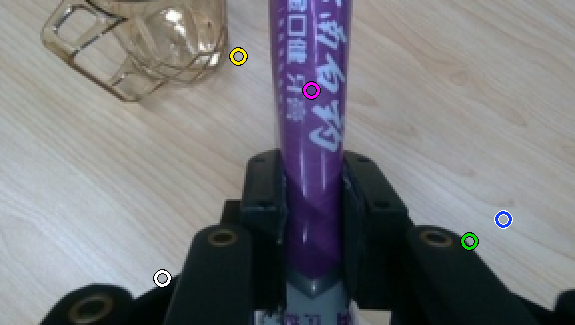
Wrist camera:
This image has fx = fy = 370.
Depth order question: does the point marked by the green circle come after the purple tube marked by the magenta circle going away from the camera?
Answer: yes
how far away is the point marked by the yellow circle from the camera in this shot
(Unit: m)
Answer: 0.271 metres
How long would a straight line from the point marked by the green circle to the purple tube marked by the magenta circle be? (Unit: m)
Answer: 0.222 metres
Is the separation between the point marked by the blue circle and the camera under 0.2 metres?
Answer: no
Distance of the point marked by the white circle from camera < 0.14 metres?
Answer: no
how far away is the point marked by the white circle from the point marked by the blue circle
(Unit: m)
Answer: 0.233 metres
